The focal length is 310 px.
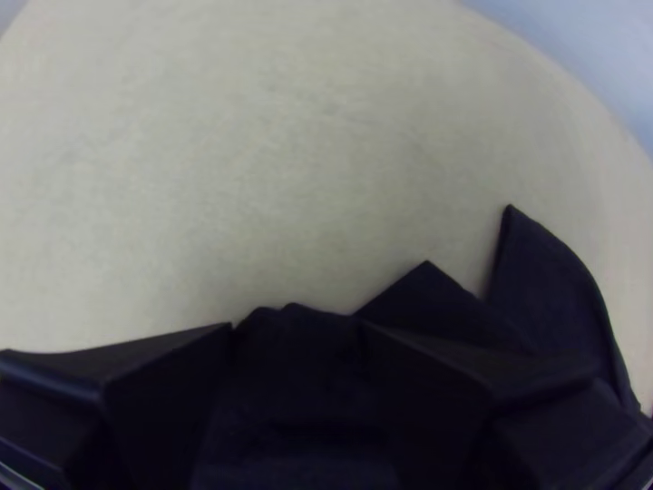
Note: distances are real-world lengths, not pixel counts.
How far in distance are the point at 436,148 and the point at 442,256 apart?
2.12 inches

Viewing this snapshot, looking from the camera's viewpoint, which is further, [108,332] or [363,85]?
[363,85]

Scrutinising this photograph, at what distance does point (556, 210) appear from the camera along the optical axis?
157 millimetres

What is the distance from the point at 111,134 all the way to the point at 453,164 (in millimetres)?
172

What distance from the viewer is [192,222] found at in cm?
12.2

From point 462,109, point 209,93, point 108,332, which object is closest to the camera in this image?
point 108,332

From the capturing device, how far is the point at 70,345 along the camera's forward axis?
10.4 cm

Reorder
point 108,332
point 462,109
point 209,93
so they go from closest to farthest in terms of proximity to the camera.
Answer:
point 108,332 < point 209,93 < point 462,109

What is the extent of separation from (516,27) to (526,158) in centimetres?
15.4

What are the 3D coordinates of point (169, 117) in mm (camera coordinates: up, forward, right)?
(61, 126, -73)

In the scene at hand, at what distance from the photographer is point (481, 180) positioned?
0.485 feet

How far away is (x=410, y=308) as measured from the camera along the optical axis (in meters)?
0.12

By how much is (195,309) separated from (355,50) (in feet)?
0.50

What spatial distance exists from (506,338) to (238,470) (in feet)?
0.43

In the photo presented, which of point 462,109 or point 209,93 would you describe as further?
point 462,109

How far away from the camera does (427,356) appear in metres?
0.07

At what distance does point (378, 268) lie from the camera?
0.433 ft

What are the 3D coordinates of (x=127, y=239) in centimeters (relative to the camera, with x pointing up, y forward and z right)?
(0.3, 11.6, -8.6)

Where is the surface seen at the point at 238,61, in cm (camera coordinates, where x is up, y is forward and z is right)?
(9.4, 13.5, -4.3)

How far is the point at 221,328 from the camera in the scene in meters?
0.09

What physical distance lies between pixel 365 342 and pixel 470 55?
0.19 meters

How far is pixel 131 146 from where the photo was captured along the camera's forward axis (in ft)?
0.40
